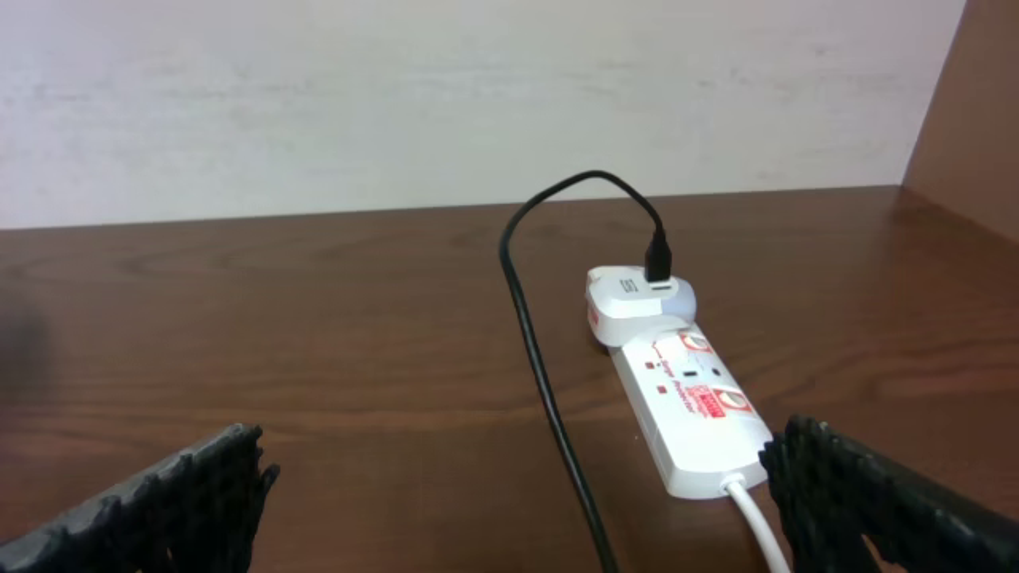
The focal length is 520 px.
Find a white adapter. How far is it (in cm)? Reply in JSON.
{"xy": [706, 430], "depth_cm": 28.0}
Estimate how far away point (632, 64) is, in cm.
54.0
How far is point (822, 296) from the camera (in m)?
0.433
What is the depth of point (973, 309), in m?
0.414
